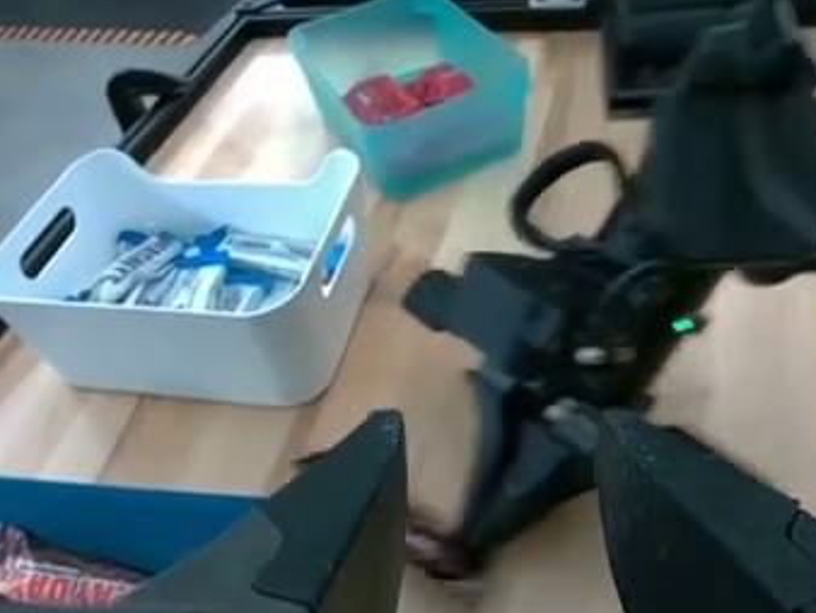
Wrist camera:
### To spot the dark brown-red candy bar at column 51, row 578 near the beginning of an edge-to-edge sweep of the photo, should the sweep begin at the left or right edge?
left

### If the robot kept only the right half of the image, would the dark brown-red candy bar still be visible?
no

